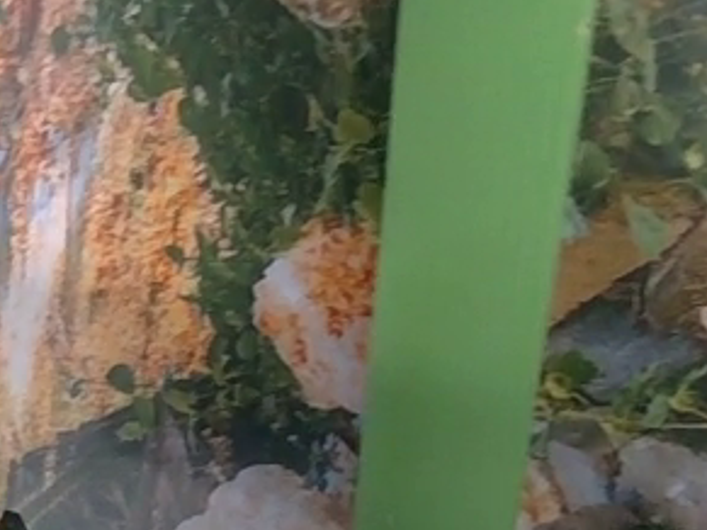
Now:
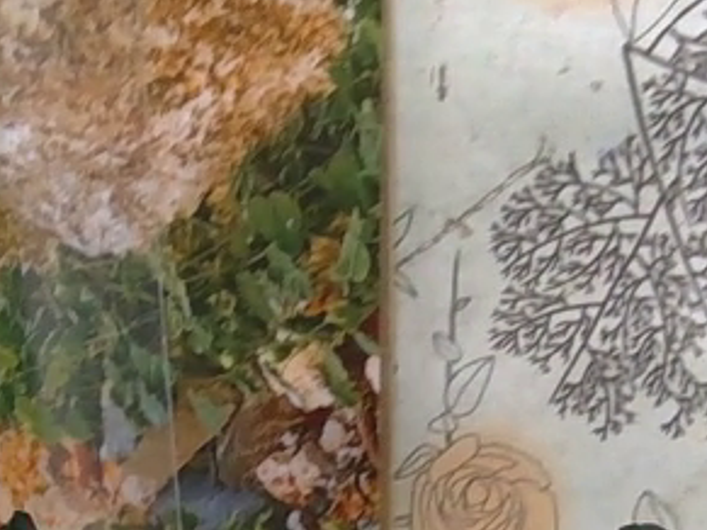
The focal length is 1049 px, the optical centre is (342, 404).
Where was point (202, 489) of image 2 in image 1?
[614, 331]
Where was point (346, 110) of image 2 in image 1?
out of view
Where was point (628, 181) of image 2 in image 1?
out of view
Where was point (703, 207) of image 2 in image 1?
out of view
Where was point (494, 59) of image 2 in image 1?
out of view
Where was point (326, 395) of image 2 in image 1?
out of view
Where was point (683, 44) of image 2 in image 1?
out of view
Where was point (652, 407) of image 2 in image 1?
out of view
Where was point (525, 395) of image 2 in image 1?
out of view
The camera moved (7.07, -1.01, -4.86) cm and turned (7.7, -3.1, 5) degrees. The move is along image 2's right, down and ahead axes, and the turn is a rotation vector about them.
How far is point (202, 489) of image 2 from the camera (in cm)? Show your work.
Same point in image 1: (614, 331)
Lens distortion: small
Without the rotation = (614, 331) rotated by (-7.7, 3.1, -5) degrees = (674, 446)
Parallax in x = 674 - 202 = 472 px
Pixels from centre = 674 - 342 = 332 px
Depth = (focal length · move right - pixels from centre · move ahead) / parallax = (1049 · 7.07 - 332 · (-4.86)) / 472 = (7416.43 - (-1613.52)) / 472 = 9029.95 / 472 = 19.1 cm
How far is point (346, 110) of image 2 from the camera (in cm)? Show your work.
Same point in image 1: out of view, so can't triangulate
Estimated depth ≈ 16.7 cm
